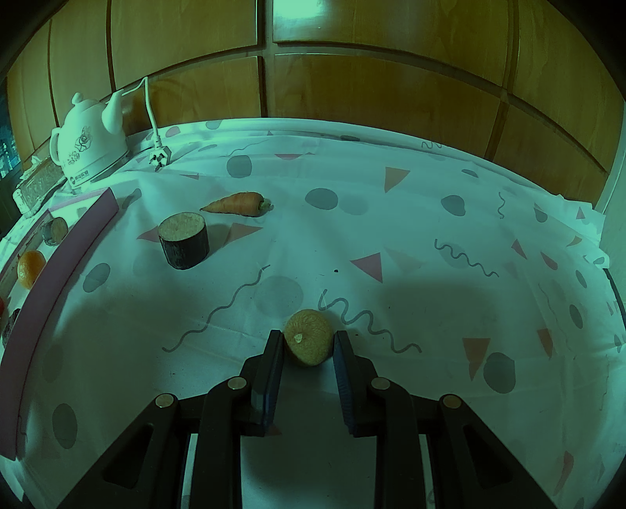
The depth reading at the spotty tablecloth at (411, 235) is 191 millimetres.
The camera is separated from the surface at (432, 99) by 257 millimetres.
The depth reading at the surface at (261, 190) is 225 millimetres.
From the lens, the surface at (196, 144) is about 335 millimetres away.
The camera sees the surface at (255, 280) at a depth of 154 millimetres.
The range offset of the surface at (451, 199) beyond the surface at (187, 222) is 60 millimetres.
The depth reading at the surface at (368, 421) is 64 millimetres.
